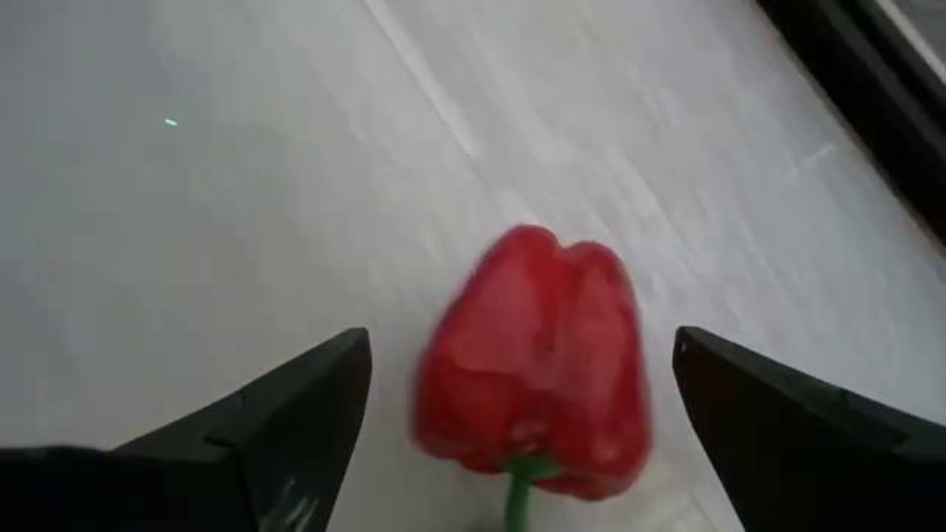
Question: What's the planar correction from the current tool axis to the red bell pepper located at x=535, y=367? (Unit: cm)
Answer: right by 0.4 centimeters; down by 1.0 centimeters

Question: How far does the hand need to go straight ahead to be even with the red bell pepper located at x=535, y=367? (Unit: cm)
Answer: approximately 0.9 centimeters

